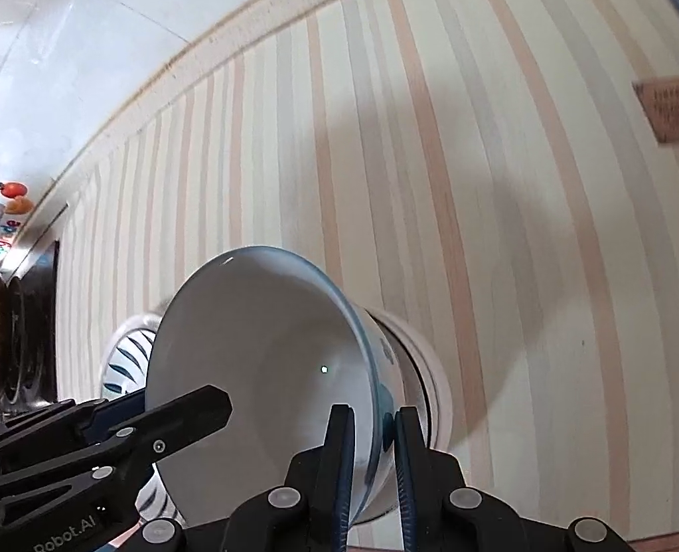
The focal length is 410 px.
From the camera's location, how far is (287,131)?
1.079ft

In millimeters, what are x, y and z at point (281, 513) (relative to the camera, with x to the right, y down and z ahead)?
(-12, 44, 67)

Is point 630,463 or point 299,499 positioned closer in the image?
point 299,499

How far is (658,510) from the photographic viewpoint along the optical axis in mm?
145

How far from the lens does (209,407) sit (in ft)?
0.457

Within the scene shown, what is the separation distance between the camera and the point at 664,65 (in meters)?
0.177

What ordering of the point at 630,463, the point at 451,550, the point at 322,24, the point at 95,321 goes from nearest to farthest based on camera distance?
the point at 451,550 < the point at 630,463 < the point at 322,24 < the point at 95,321

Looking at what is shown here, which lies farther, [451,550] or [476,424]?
[476,424]

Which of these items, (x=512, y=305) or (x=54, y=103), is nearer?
(x=512, y=305)

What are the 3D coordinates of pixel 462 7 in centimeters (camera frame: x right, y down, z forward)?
(9.1, -21.4, 26.2)

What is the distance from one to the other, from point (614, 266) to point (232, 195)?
301 mm

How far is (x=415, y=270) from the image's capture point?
0.251 meters

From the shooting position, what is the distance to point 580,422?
7.22 inches

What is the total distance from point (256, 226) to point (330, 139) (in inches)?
3.59

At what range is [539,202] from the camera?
8.48 inches

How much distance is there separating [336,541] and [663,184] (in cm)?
24.1

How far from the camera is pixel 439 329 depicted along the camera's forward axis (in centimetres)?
23.6

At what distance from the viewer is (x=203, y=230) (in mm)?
364

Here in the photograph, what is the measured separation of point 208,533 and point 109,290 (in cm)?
46.8

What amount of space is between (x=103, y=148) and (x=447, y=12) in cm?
48.5

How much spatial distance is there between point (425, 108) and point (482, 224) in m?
0.095

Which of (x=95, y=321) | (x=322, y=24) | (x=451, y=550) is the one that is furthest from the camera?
(x=95, y=321)

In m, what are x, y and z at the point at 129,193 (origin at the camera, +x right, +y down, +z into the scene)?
(-0.267, -0.108, 0.462)
